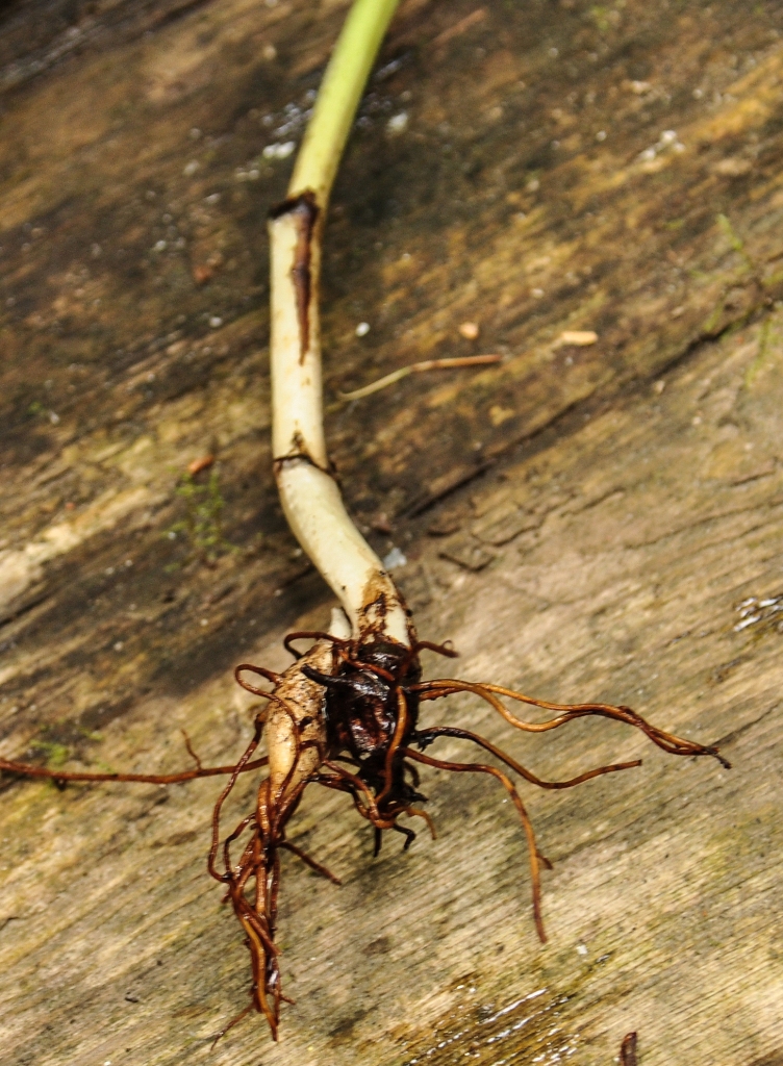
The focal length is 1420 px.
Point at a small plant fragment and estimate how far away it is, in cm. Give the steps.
Pixel: (419, 370)
Edges: (337, 394), (499, 355)
Size in pixels = √((499 − 337)² + (394 − 355)²) = 167 px
Real size ≈ 2.8 cm
Distance from the camera = focal length × real size ÷ size in pixels = 1420 × 2.8 ÷ 167 = 23.8 cm
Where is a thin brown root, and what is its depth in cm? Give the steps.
Pixel: (564, 716)
Edges: (410, 687), (728, 761)
Size in pixels = √((728 − 410)² + (761 − 687)²) = 326 px
Real size ≈ 4.6 cm
Distance from the camera = focal length × real size ÷ size in pixels = 1420 × 4.6 ÷ 326 = 20.0 cm
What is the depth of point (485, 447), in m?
0.236
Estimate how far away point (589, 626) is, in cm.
22.1
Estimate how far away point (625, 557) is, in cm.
22.4
